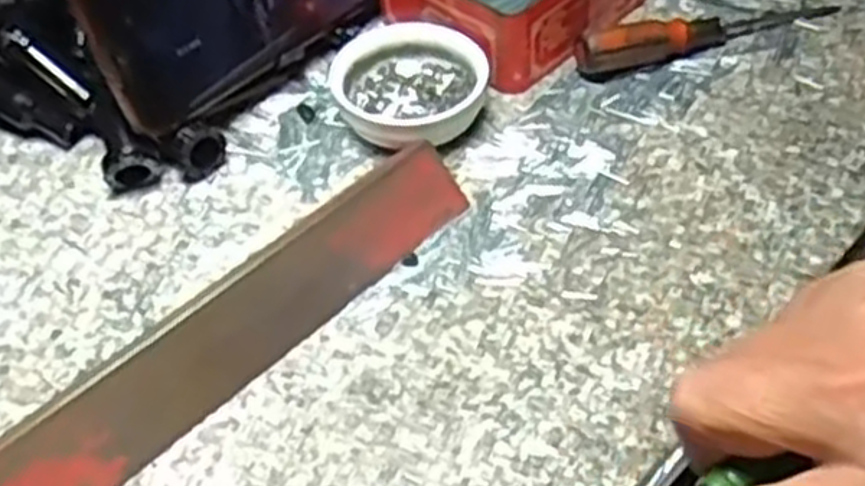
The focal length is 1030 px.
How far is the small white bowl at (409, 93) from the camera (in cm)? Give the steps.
Opposite edges: (328, 83), (489, 83)
Real size across the view ≈ 7.6 cm
Size in the image = 489 - 328 = 161 px
Depth = focal length × real size / size in the image = 1030 × 7.6 / 161 = 48.6 cm
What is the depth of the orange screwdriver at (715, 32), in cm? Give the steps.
Opposite edges: (580, 72), (840, 6)
Real size across the view ≈ 13.7 cm
Size in the image = √((840 - 580)² + (72 - 6)²) = 268 px
Depth = focal length × real size / size in the image = 1030 × 13.7 / 268 = 52.7 cm
